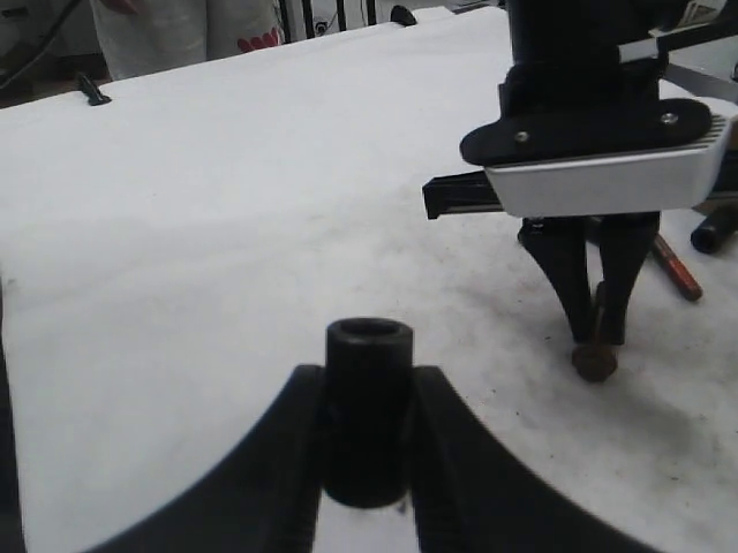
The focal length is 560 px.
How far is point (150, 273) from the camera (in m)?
0.376
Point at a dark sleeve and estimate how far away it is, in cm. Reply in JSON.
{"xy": [710, 230], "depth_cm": 35.1}
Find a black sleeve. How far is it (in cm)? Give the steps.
Location: (369, 407)
Opposite edges: (365, 508), (370, 318)
Apparent span = √((370 − 365)² + (508 − 318)²) = 190 px
Physical span ≈ 3.7 cm
Distance from the camera = focal length × physical span ÷ apparent span = 560 × 3.7 ÷ 190 = 10.9 cm
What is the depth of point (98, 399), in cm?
29.5
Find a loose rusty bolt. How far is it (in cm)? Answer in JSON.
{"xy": [672, 266], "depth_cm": 33.6}
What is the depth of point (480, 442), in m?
0.086
